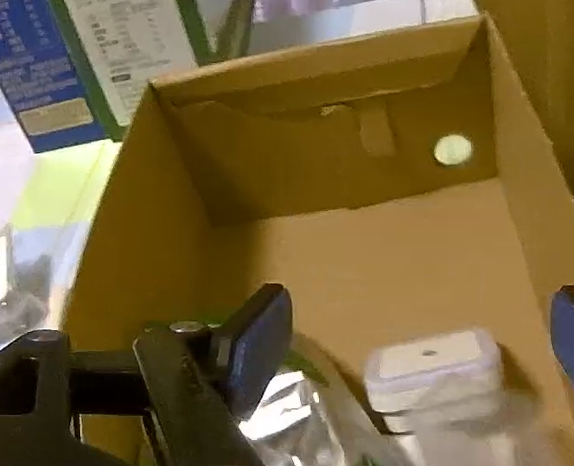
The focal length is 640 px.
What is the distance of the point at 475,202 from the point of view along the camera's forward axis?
41.9cm

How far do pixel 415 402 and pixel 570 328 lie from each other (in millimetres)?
185

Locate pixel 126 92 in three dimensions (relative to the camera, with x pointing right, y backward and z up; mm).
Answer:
(-142, -543, 117)

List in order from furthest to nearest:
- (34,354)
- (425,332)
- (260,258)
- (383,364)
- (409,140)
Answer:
1. (260,258)
2. (409,140)
3. (425,332)
4. (383,364)
5. (34,354)

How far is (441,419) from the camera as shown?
0.925 ft

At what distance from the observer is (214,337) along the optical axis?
10.6cm

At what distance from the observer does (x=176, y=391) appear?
83 millimetres

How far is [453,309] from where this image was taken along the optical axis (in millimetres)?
372

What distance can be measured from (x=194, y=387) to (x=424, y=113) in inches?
13.13

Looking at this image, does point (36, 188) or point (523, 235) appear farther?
point (36, 188)

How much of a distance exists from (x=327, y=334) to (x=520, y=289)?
4.64 inches

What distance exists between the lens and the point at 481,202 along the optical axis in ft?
1.370

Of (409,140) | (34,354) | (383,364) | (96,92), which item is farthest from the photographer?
(96,92)

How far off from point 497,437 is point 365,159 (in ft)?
0.671

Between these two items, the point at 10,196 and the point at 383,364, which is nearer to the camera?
the point at 383,364

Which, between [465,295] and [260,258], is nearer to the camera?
[465,295]

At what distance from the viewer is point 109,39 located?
50.6cm

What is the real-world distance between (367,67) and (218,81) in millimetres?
90

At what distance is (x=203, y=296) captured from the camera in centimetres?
41.8

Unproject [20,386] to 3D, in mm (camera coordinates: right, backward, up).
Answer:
(-38, -85, -22)

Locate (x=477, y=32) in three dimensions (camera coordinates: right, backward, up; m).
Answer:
(0.107, -0.345, 0.114)

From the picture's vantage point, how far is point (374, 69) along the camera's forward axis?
0.366 m

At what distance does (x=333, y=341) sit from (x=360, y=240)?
77 millimetres
